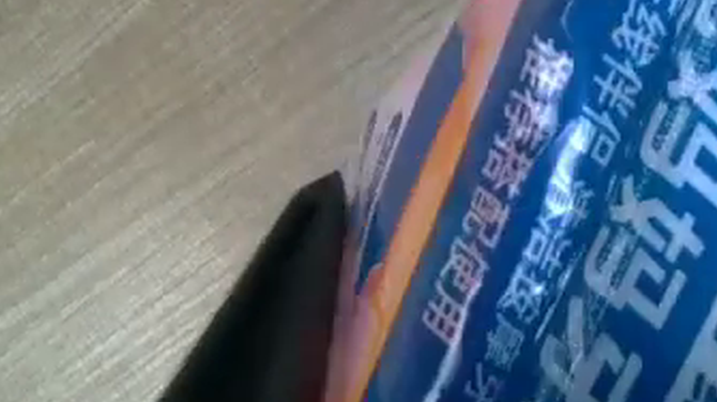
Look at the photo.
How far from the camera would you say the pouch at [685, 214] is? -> Its depth is about 64mm.
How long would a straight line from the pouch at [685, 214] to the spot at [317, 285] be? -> About 53mm.
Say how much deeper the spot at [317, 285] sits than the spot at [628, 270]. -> 32mm, approximately.
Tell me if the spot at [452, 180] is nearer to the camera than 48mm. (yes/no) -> no
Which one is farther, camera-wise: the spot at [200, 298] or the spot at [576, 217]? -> The spot at [200, 298], by depth.
